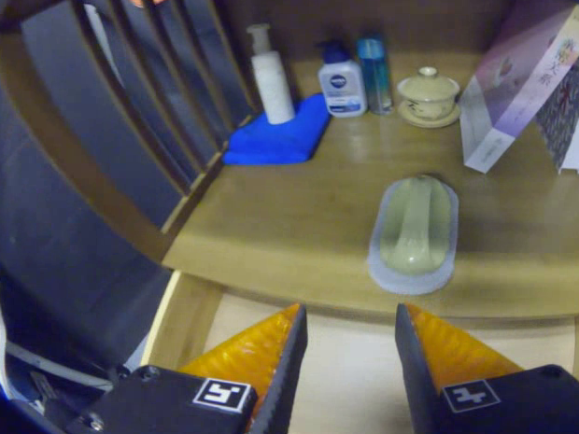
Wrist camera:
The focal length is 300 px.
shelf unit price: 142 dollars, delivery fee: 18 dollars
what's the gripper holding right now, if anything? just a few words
nothing
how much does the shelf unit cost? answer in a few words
142 dollars
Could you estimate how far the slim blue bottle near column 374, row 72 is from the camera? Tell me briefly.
Depth: 35.7 centimetres.
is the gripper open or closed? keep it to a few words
it's open
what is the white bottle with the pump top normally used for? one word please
dispensing
